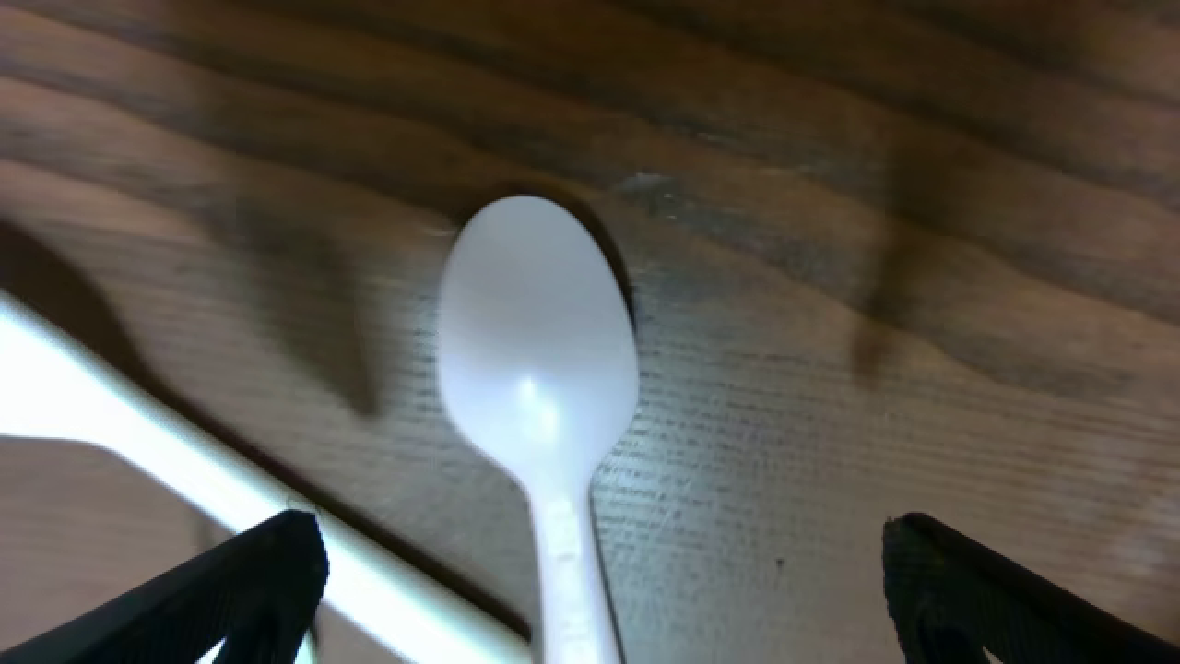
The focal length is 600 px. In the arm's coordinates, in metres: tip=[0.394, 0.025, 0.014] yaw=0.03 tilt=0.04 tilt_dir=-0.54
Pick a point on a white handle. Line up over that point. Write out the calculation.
White handle: pixel (576, 607)
Where the gripper would land: (585, 468)
Gap right in the picture ≈ -0.002 m
Gap up in the picture ≈ -0.045 m
Picture right, in the arm's axes = (cos(yaw), sin(yaw)) = (cos(0.03), sin(0.03)) = (1.000, 0.030)
Picture up, in the arm's axes = (-sin(yaw), cos(yaw)) = (-0.030, 1.000)
Move = gap right × picture right + gap up × picture up = -0.002 × (1.000, 0.030) + (-0.045) × (-0.030, 1.000) = (-0.001, -0.045) m
Target = tip + move = (0.394, 0.025) + (-0.001, -0.045) = (0.393, -0.020) m
Length of the move = √((-0.001)² + (-0.045)²) = 0.045 m
Lined up before the move (within 0.02 m)? 0.045 ≥ 0.02, so no
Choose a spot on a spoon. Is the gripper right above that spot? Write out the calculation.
Spoon: pixel (539, 367)
Where the gripper would land: (585, 468)
Gap right in the picture ≈ -0.007 m
Gap up in the picture ≈ 0.022 m
Picture right, in the arm's axes = (cos(yaw), sin(yaw)) = (cos(0.03), sin(0.03)) = (1.000, 0.030)
Picture up, in the arm's axes = (-sin(yaw), cos(yaw)) = (-0.030, 1.000)
Move = gap right × picture right + gap up × picture up = -0.007 × (1.000, 0.030) + 0.022 × (-0.030, 1.000) = (-0.008, 0.022) m
Target = tip + move = (0.394, 0.025) + (-0.008, 0.022) = (0.386, 0.047) m
Length of the move = √((-0.008)² + 0.022²) = 0.023 m
Lined up (within 0.02 m)? 0.023 ≥ 0.02, so no
